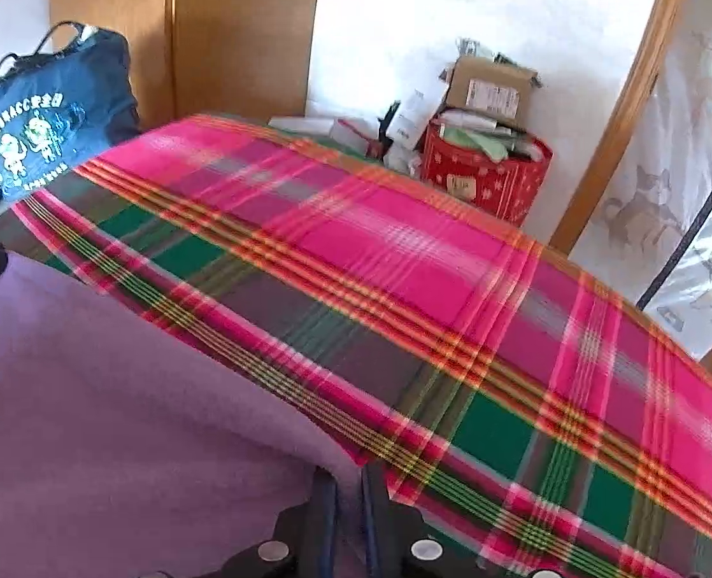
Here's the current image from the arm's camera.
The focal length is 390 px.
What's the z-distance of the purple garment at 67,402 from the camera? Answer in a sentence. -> The camera sees the purple garment at 67,402 at a depth of 13 cm.
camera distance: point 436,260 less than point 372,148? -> Yes
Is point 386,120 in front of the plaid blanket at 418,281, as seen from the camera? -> No
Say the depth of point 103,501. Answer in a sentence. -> In camera coordinates, point 103,501 has a depth of 11 cm.
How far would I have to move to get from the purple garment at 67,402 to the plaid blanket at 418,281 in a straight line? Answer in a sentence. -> The vector from the purple garment at 67,402 to the plaid blanket at 418,281 has a length of 20 cm.
